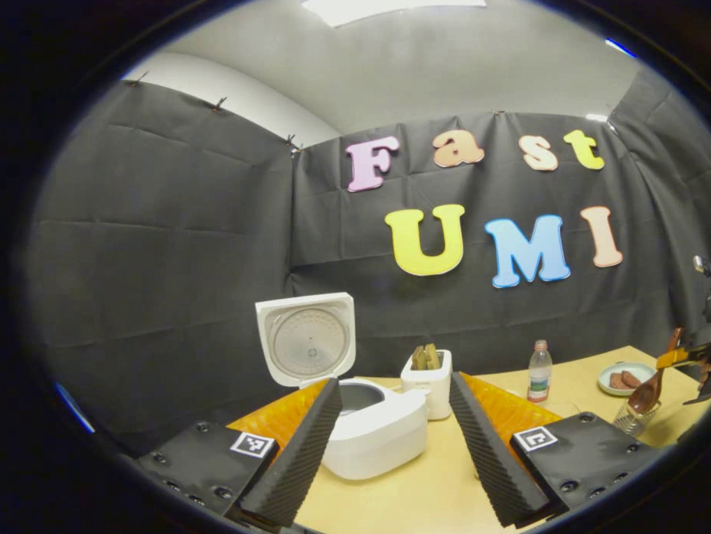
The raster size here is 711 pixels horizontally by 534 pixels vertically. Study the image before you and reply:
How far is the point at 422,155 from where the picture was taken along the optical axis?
3.541 ft

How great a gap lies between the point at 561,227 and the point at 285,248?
53.06 inches

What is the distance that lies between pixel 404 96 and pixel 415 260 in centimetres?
257.7

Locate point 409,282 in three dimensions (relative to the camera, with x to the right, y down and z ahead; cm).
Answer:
(22.8, 7.4, 102.3)

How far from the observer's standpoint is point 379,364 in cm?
103.9

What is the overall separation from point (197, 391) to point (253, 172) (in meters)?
1.214

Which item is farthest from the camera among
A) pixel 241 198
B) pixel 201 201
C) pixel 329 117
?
pixel 329 117

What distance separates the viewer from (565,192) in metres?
0.717

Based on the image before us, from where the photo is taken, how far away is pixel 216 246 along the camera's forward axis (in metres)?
0.943

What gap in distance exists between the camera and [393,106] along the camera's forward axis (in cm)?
243.8

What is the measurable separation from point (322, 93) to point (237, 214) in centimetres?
247.0

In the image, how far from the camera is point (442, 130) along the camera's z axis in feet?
3.412

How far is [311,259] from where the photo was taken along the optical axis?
1.259 m

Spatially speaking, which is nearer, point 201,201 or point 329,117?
point 201,201

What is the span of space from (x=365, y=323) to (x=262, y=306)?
643 mm

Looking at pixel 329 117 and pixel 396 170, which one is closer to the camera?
pixel 396 170

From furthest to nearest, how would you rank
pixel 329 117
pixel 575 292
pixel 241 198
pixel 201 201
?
pixel 329 117, pixel 241 198, pixel 201 201, pixel 575 292

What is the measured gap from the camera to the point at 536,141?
0.794 metres

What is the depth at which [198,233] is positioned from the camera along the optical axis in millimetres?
865

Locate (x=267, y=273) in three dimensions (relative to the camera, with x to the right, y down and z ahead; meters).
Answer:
(-0.443, 0.032, 1.172)

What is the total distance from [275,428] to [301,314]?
507 millimetres

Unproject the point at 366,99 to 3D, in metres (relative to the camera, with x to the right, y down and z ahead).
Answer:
(0.043, -2.351, 2.358)
